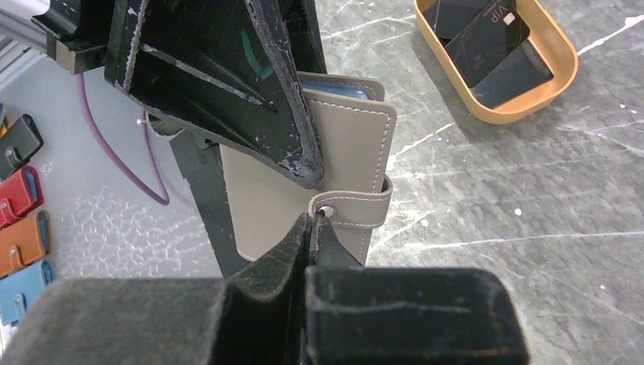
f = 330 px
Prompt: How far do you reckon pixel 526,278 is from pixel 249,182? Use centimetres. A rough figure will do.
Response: 31 centimetres.

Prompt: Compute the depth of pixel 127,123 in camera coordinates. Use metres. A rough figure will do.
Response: 0.51 metres.

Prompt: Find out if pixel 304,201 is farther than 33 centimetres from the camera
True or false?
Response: False.

